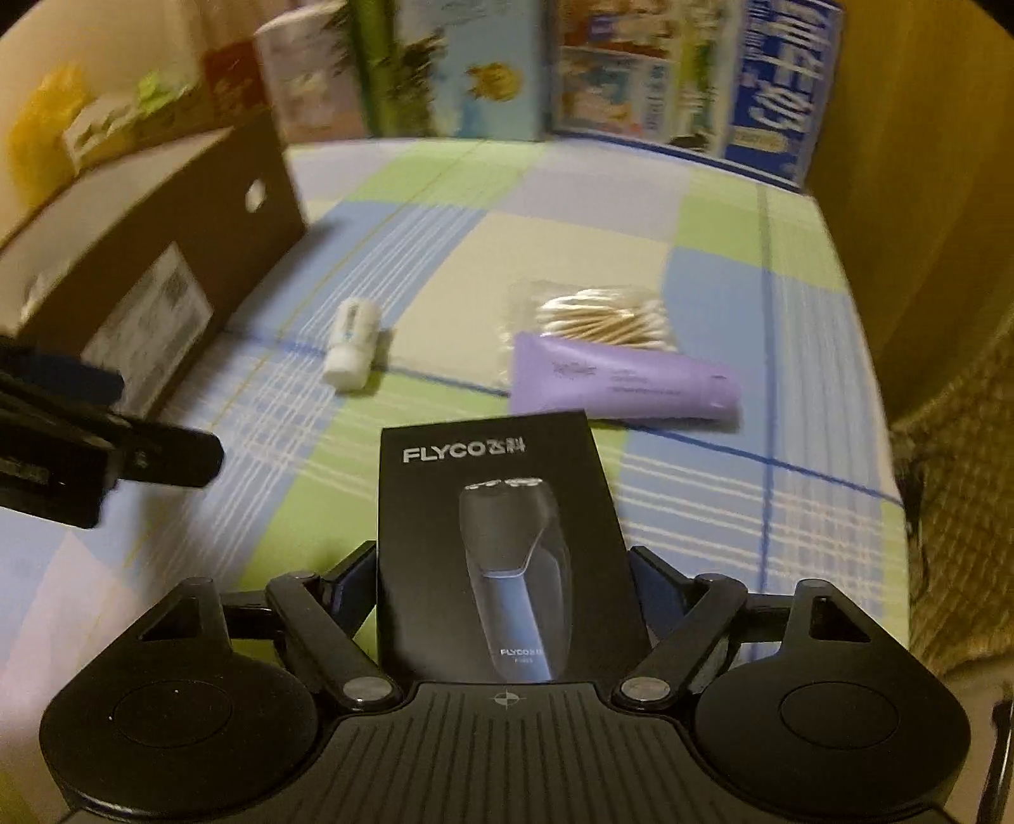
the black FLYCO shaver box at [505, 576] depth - 12.2 centimetres
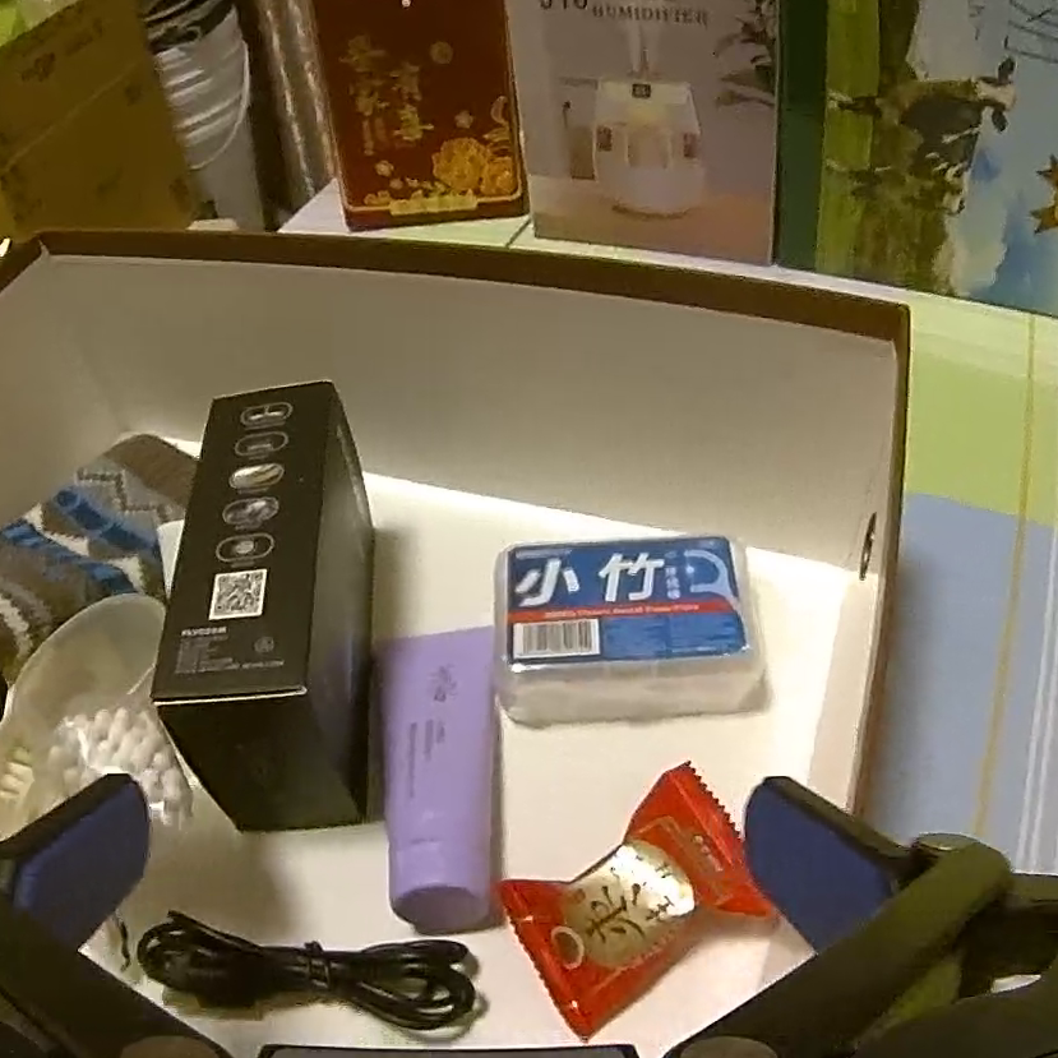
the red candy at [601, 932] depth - 23.9 centimetres
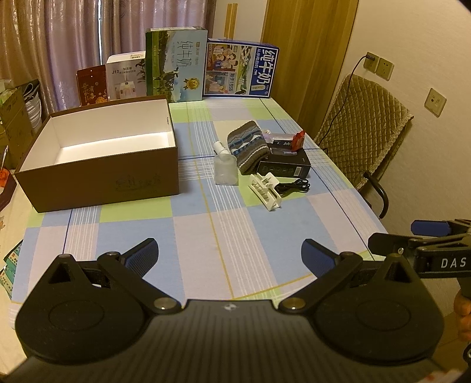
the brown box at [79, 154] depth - 48.5 centimetres
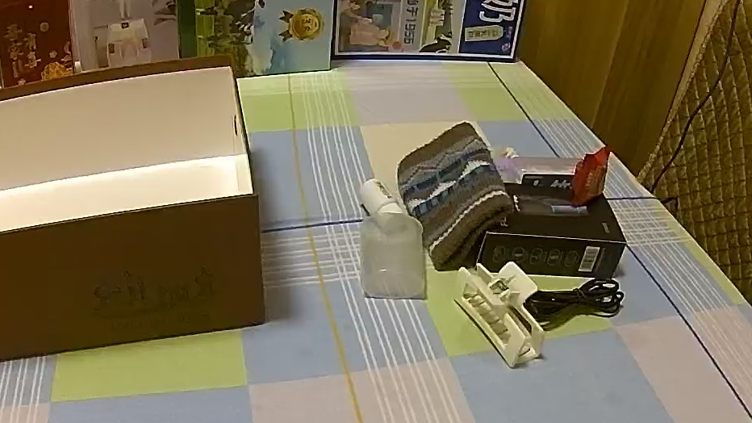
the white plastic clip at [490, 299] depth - 42.6 centimetres
